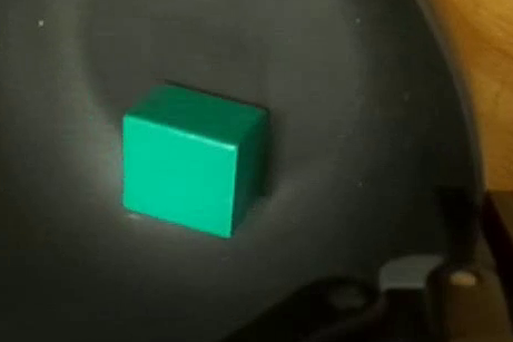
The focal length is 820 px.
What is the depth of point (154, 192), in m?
0.25
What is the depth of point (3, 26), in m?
0.23
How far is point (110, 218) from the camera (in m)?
0.26
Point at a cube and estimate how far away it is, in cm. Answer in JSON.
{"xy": [183, 167], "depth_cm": 23.9}
